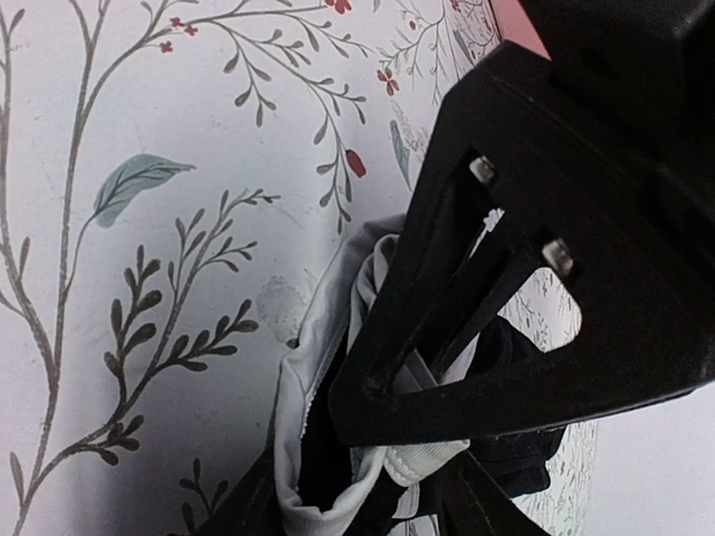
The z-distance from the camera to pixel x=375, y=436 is 73 mm.
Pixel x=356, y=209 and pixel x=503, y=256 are 59 mm apart.
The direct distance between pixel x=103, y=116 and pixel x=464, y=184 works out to 83 mm.
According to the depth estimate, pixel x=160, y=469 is 72 mm from the camera.
